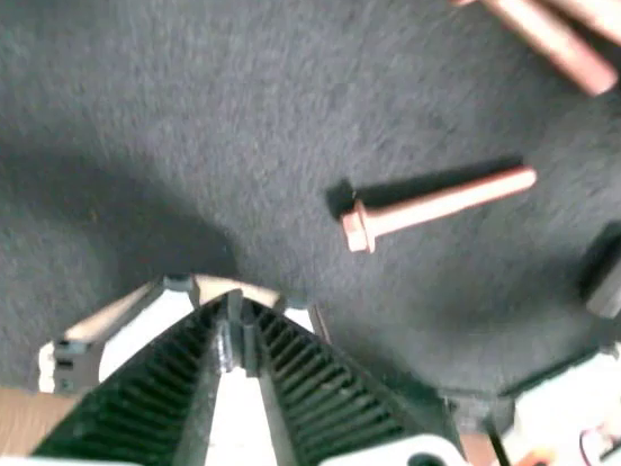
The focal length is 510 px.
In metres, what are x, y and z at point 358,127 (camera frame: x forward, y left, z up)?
(0.181, -0.017, 0.037)

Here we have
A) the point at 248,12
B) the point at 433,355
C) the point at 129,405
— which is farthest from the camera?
the point at 433,355

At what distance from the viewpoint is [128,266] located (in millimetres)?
214

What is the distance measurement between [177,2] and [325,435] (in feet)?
0.43

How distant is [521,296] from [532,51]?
108mm

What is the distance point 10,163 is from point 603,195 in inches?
8.83

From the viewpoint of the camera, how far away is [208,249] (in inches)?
8.27

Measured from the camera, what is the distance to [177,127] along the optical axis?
179mm

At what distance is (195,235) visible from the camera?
0.675 feet

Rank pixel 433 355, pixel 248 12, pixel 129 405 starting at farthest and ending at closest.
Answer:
pixel 433 355
pixel 248 12
pixel 129 405

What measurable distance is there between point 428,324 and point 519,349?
0.165 feet

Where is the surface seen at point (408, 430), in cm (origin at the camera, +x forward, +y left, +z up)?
(8.8, -1.7, -3.4)

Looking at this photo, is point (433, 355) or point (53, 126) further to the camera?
point (433, 355)

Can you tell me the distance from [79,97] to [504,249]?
0.572ft

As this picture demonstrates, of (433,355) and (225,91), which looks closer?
(225,91)

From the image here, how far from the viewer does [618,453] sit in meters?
0.28

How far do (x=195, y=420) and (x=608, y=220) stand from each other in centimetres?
18.7

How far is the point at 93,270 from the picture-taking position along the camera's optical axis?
214 millimetres

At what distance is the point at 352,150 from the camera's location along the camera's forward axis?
0.19 m

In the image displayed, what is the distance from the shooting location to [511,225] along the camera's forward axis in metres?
0.21

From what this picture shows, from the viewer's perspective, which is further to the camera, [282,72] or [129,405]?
[282,72]

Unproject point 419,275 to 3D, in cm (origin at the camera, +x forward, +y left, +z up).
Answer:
(22.4, -4.8, -1.9)

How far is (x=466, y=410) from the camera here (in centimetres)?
27.3
